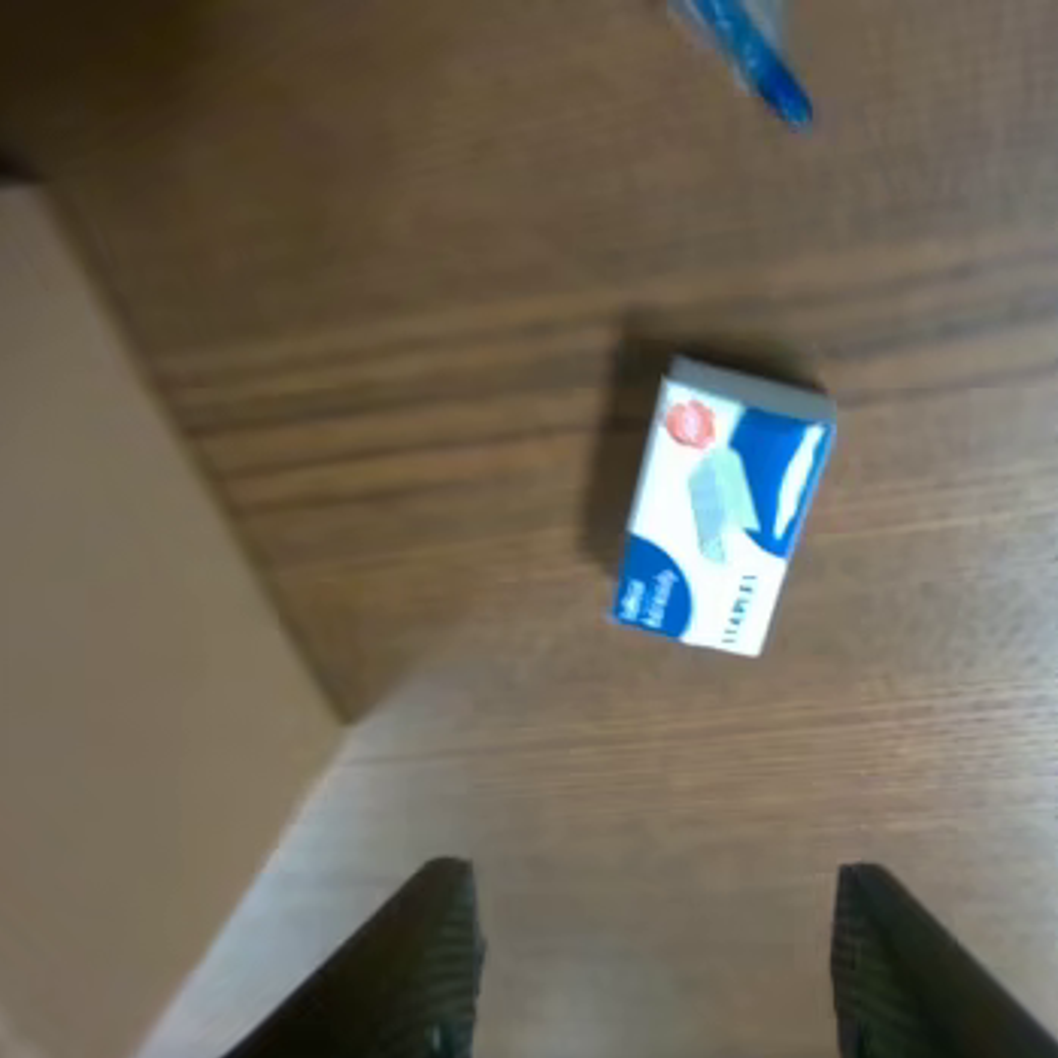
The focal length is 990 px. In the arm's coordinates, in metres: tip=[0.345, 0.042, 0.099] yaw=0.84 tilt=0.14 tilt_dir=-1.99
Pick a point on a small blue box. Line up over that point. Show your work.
Small blue box: pixel (744, 428)
Going straight down, the gripper lands at: (727, 506)
Gap right in the picture ≈ 0.002 m
Gap up in the picture ≈ 0.015 m
Picture right, in the arm's axes = (cos(yaw), sin(yaw)) = (cos(0.84), sin(0.84)) = (0.667, 0.745)
Picture up, in the arm's axes = (-sin(yaw), cos(yaw)) = (-0.745, 0.667)
Move = gap right × picture right + gap up × picture up = 0.002 × (0.667, 0.745) + 0.015 × (-0.745, 0.667) = (-0.010, 0.011) m
Goal = tip + move = (0.345, 0.042) + (-0.010, 0.011) = (0.335, 0.053) m
Length of the move = √((-0.010)² + 0.011²) = 0.015 m
Lined up to begin with (within 0.02 m)? 0.015 < 0.02, so yes
